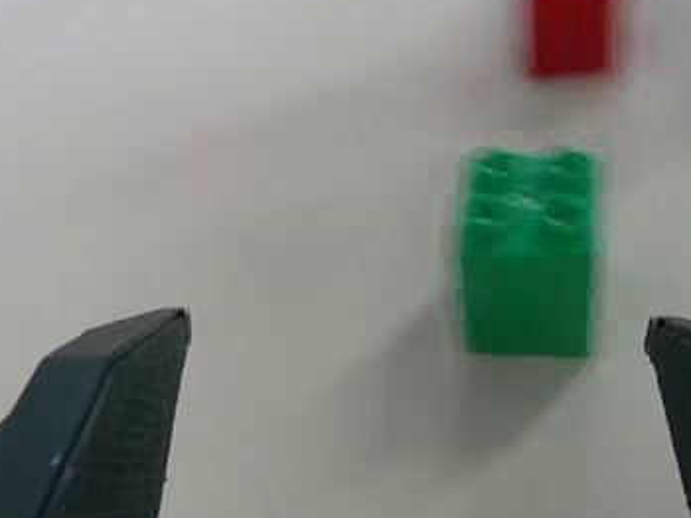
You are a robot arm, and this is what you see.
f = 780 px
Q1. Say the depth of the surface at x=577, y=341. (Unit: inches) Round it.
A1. It's about 7 inches away.

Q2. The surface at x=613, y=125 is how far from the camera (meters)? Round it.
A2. Depth: 0.25 meters.

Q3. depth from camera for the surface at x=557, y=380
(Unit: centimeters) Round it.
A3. It's 19 centimeters away.

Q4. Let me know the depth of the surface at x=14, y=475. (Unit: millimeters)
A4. Estimated at 63 millimeters.

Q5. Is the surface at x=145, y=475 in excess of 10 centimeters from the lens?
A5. No

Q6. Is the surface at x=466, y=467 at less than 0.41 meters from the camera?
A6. Yes

